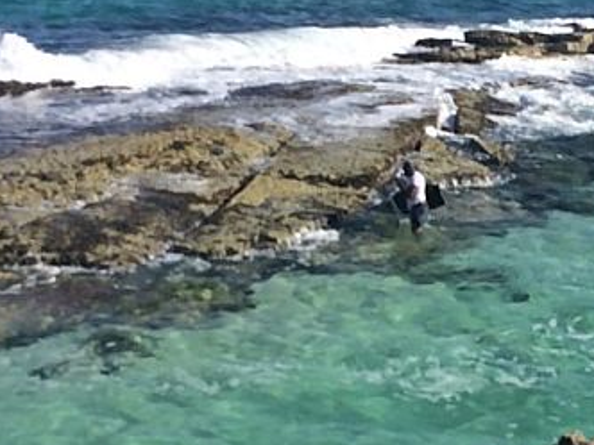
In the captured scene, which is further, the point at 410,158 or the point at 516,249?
the point at 410,158

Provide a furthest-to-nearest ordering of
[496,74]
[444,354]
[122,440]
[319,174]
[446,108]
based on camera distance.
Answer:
[496,74] > [446,108] > [319,174] > [444,354] > [122,440]

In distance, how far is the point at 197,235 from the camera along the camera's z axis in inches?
717

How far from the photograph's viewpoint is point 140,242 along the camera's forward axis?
1762 cm

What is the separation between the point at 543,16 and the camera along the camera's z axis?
57.3 meters

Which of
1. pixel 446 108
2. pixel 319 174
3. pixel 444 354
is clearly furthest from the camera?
pixel 446 108

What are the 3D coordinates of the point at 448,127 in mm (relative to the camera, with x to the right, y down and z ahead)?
(3643, -2285, 26375)

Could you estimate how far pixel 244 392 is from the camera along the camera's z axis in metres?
13.4

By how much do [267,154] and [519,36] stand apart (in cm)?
2266

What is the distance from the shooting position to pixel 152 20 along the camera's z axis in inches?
1809

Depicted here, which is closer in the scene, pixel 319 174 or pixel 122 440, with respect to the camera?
pixel 122 440

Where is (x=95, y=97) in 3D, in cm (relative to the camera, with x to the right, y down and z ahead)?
(-516, -321, 2919)

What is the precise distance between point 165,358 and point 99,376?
91 centimetres

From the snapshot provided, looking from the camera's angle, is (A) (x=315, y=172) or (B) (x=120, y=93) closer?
(A) (x=315, y=172)

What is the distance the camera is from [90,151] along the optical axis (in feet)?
69.9

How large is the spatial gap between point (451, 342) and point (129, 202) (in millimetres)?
6804

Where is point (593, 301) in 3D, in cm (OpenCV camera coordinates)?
(451, 119, 1640)

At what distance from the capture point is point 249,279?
16849 mm

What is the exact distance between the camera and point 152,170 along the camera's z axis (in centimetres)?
2087

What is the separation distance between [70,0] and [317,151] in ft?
105

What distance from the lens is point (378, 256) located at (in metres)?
18.0

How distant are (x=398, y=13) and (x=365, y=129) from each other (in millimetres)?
31475

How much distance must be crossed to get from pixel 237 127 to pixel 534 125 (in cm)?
830
